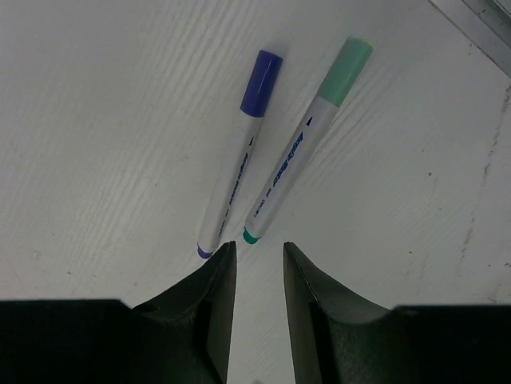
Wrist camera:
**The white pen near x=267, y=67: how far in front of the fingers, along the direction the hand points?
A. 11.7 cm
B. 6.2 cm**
B

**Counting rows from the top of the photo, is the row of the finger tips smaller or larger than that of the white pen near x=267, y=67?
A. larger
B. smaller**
A

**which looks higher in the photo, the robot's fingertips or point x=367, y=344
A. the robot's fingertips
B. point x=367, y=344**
A

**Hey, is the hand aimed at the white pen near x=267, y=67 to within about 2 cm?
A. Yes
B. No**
B

